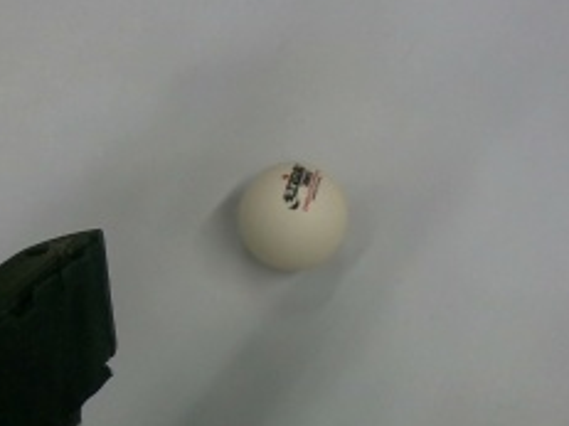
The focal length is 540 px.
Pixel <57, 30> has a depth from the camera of twenty-four centimetres.
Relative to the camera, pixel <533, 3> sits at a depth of twenty-six centimetres.
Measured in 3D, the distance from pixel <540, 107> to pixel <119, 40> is nineteen centimetres.
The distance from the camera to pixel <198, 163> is twenty-three centimetres.
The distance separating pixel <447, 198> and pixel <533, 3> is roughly eleven centimetres.
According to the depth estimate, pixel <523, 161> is twenty-three centimetres from the camera.
